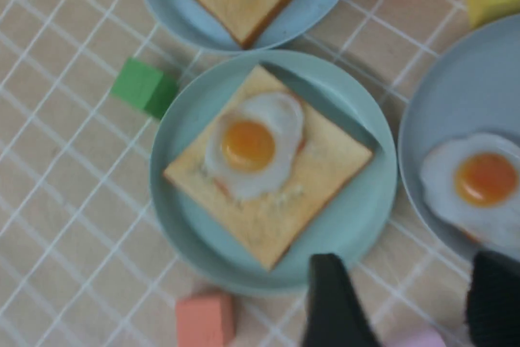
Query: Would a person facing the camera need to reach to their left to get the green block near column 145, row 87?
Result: no
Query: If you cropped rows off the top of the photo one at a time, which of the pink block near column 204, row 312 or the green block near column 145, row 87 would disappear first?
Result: the green block
